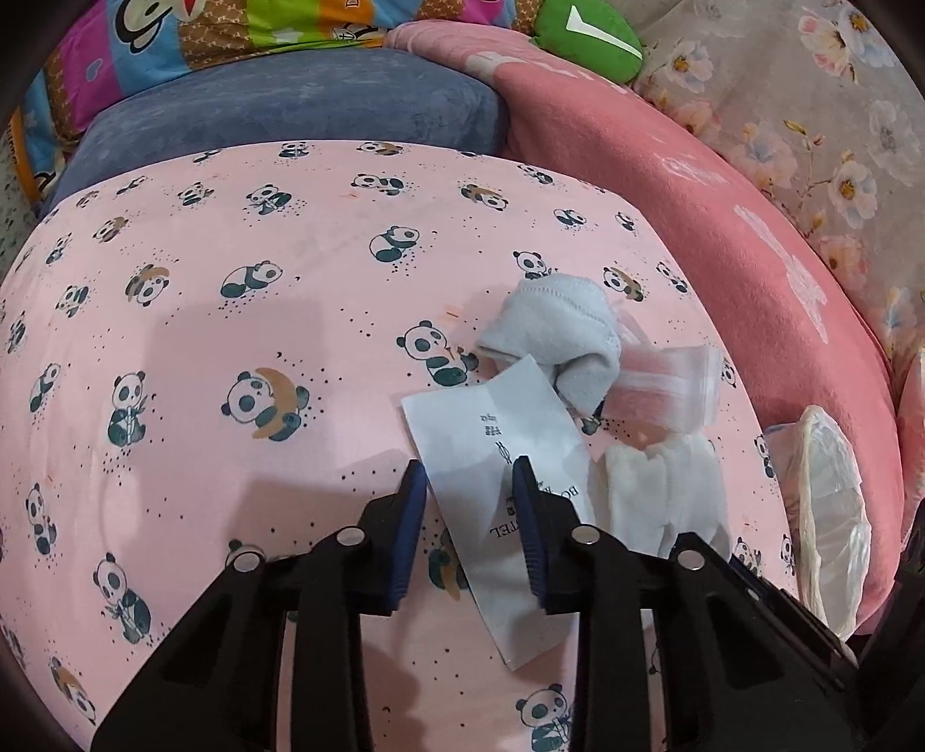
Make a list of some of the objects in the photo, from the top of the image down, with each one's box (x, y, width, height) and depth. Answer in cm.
1. gray sock: [476, 274, 144, 142]; 13.0 cm
2. clear plastic packet: [602, 315, 121, 119]; 12.5 cm
3. white paper envelope: [402, 357, 204, 313]; 13.1 cm

